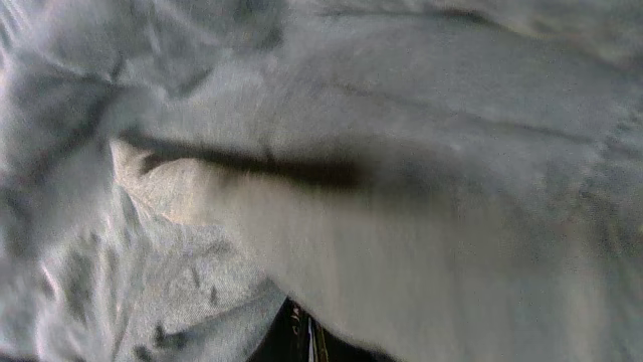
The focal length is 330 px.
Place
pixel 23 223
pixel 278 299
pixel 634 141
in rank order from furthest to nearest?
pixel 23 223, pixel 278 299, pixel 634 141

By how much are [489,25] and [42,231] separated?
0.608 ft

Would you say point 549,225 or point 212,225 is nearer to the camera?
point 549,225

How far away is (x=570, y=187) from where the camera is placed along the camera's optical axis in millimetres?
86

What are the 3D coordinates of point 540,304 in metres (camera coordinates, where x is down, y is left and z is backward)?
(0.036, -0.065, -0.095)

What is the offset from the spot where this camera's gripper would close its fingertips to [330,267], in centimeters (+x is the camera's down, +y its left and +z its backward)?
(-0.6, -0.4, -1.3)

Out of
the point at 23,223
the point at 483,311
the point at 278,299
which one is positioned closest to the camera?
the point at 483,311

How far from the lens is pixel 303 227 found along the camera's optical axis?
0.108 meters

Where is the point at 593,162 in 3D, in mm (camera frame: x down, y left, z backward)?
(-4, -70, -82)

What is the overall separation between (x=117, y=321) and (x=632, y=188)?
0.180 metres

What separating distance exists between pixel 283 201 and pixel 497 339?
0.079 metres

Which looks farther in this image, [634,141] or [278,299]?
[278,299]

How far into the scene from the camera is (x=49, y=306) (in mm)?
145

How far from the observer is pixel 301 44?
4.11 inches

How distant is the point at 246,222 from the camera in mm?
113

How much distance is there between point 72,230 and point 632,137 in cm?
19.1

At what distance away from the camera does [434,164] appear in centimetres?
9.5

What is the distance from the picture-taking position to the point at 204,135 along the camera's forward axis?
118 millimetres

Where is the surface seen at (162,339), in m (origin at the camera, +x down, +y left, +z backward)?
(0.065, 0.064, -0.132)

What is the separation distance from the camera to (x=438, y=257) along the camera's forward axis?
99mm

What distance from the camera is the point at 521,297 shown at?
0.096m

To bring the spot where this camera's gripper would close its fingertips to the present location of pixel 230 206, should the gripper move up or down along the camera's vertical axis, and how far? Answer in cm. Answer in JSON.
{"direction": "up", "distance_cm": 2.6}

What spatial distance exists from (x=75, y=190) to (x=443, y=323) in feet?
0.491

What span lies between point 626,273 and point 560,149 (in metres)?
0.038

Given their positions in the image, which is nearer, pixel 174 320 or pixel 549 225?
pixel 549 225

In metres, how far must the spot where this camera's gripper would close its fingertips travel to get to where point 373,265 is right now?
0.021

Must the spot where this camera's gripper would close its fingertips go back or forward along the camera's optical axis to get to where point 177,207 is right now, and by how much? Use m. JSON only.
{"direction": "forward", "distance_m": 0.021}
